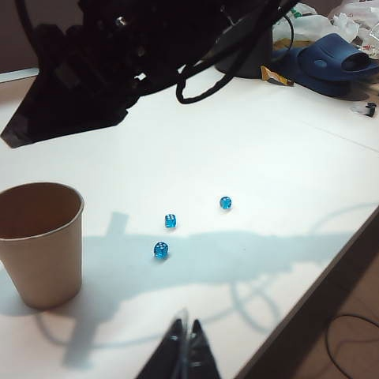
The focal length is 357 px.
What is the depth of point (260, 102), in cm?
77.9
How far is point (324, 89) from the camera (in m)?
0.86
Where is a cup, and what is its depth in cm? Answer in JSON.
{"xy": [32, 241], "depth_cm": 25.8}
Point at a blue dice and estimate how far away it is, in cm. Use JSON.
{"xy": [171, 222], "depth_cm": 41.8}
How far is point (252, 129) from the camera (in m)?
0.66
